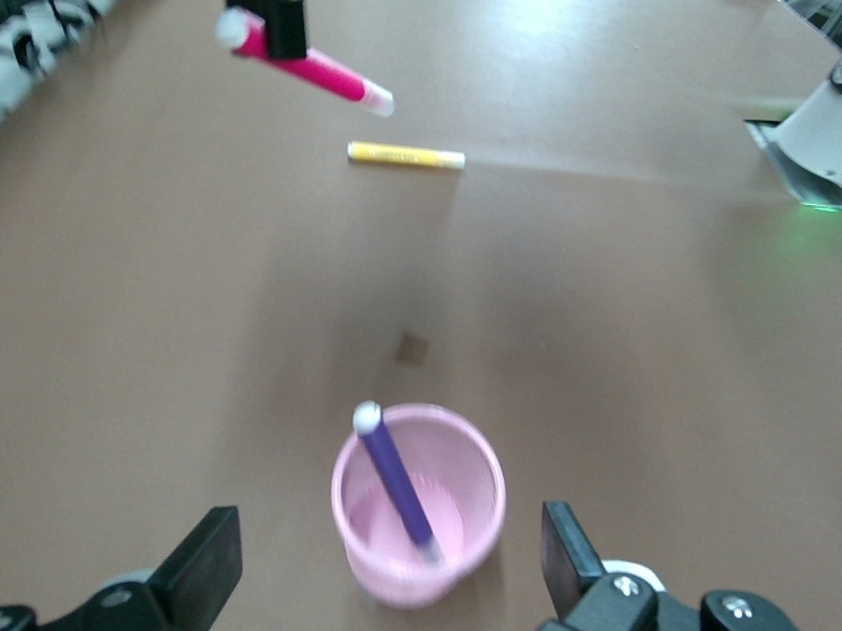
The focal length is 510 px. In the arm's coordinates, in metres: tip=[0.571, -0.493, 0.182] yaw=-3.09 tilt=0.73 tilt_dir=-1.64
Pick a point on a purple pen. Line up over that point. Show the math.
Purple pen: pixel (394, 480)
Going straight down, the gripper lands at: (381, 586)
Offset right in the picture ~ 0.004 m
Offset up in the picture ~ 0.045 m
Picture right, in the arm's axes = (cos(yaw), sin(yaw)) = (cos(-3.09), sin(-3.09)) = (-0.999, -0.052)
Picture up, in the arm's axes = (-sin(yaw), cos(yaw)) = (0.052, -0.999)
Move = offset right * picture right + offset up * picture up = 0.004 * (-0.999, -0.052) + 0.045 * (0.052, -0.999) = (-0.002, -0.045) m
New position = tip + move = (0.571, -0.493) + (-0.002, -0.045) = (0.569, -0.538) m
Length of the move = sqrt((-0.002)**2 + (-0.045)**2) = 0.045 m
Lined up to begin with (within 0.02 m)? 0.045 >= 0.02, so no
